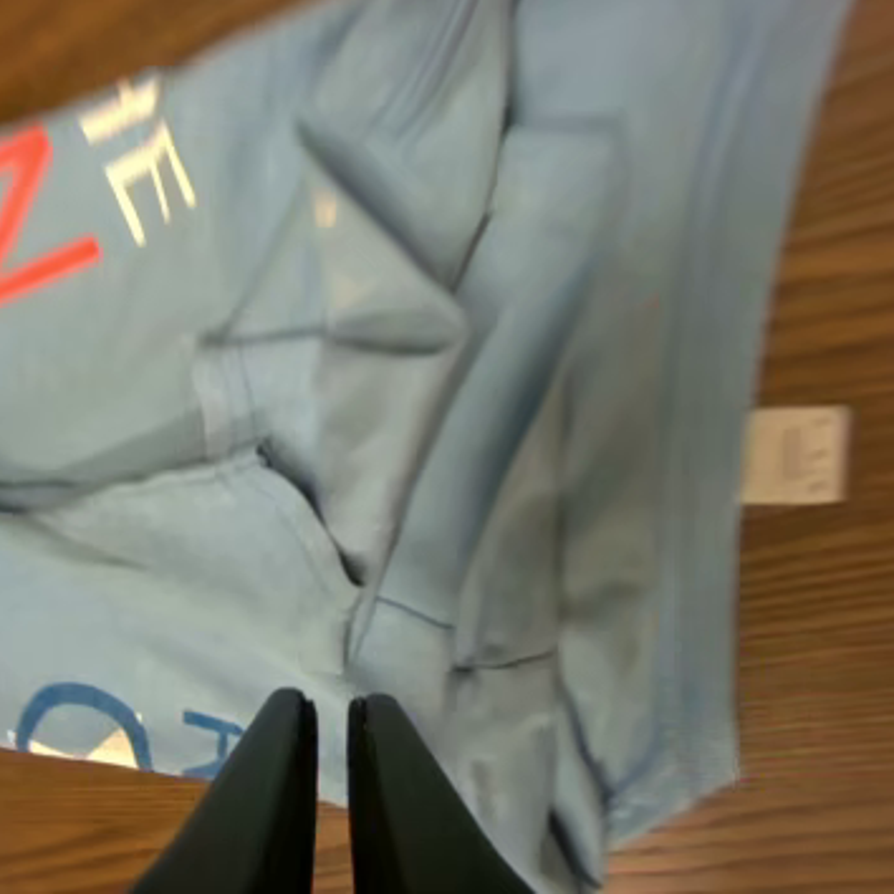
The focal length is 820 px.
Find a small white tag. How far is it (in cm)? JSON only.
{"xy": [799, 435], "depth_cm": 21.5}
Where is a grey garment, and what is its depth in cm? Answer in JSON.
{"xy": [321, 450], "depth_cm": 23.0}
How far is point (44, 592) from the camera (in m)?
0.30
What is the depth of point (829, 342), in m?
0.21
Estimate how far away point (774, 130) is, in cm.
19.9
